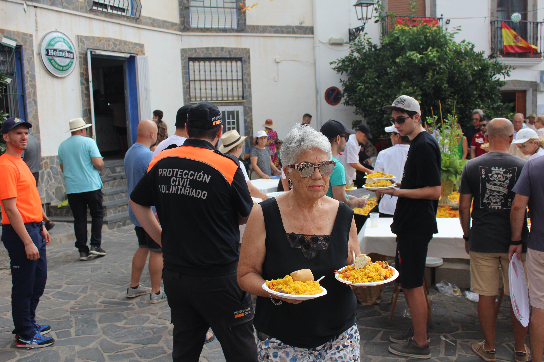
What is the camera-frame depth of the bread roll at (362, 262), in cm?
214.6
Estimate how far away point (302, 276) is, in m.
1.959
